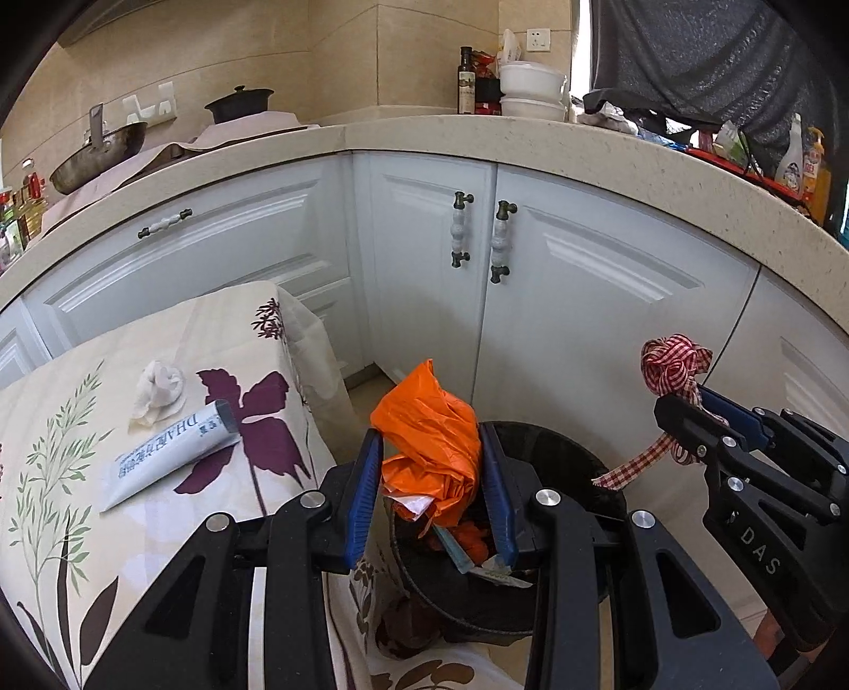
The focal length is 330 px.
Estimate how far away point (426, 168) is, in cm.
47.0
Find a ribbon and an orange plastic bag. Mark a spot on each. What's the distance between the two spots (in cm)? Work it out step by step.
Ribbon: at (670, 362), depth ≈ 12.5 cm
Orange plastic bag: at (419, 417), depth ≈ 11.3 cm
Difference in the image plane ≈ 12.1 cm
Depth difference = 12.5 − 11.3 = 1.2 cm
Distance = √(difference in the image plane² + depth difference²) = √(12.1² + 1.2²) = 12.2 cm
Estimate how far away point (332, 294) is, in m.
0.790
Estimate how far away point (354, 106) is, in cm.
68.6
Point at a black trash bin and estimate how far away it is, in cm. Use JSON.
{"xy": [476, 609], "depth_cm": 31.2}
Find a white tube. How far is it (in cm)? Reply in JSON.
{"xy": [210, 430], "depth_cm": 15.3}
